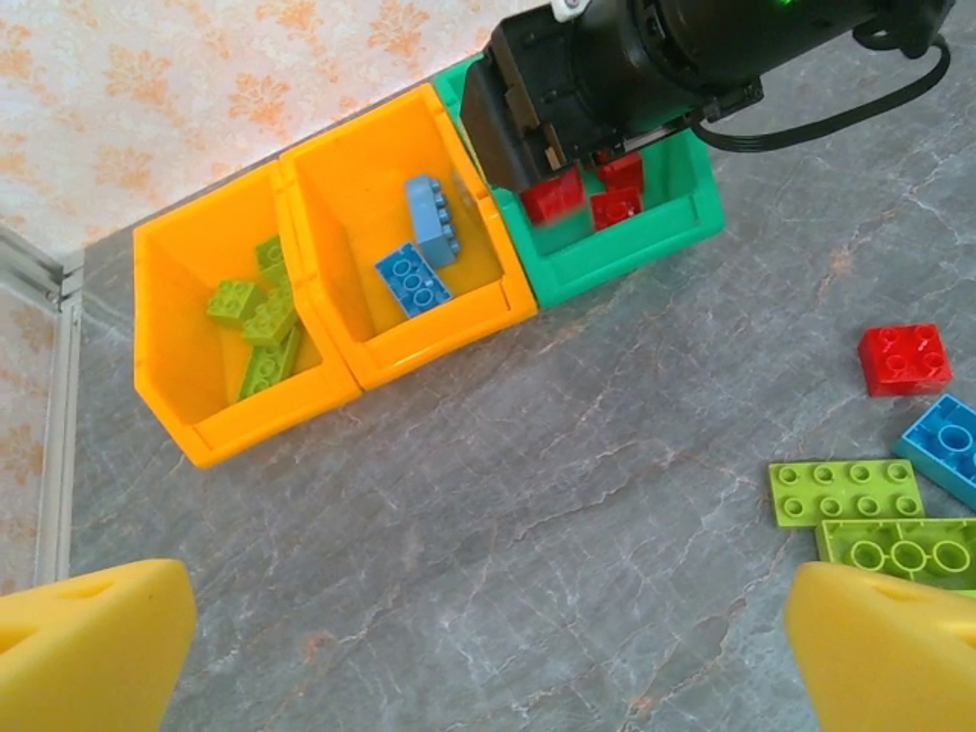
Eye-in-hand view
| the orange bin located at <346, 176> real width | 4.8 in |
| the lime green studded plastic brick located at <865, 488> real width | 1.1 in |
| nearer to lens (the long light blue lego located at <937, 443> / the small light blue lego located at <407, 275>) | the long light blue lego |
